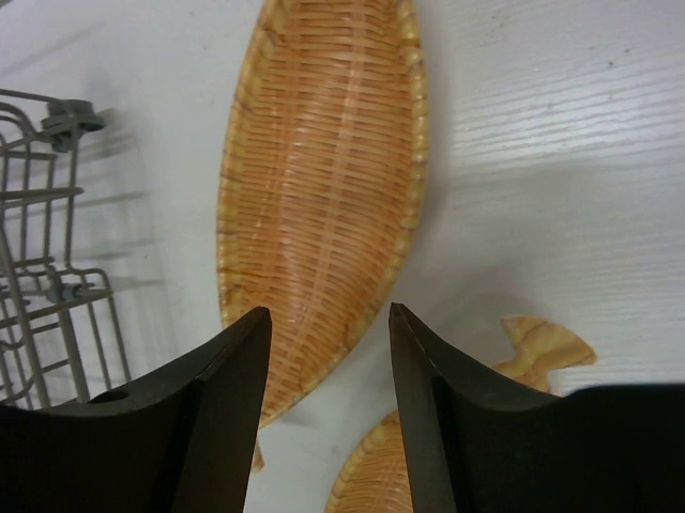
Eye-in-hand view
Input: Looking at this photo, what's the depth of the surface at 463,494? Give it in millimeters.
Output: ~64 mm
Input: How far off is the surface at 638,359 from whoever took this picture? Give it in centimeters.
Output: ~18.0 cm
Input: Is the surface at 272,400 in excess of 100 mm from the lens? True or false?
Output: true
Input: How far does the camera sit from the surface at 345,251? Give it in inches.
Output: ~8.7 in
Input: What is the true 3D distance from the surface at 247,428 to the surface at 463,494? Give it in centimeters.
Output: ~6.5 cm
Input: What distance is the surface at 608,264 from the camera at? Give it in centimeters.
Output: ~17.8 cm
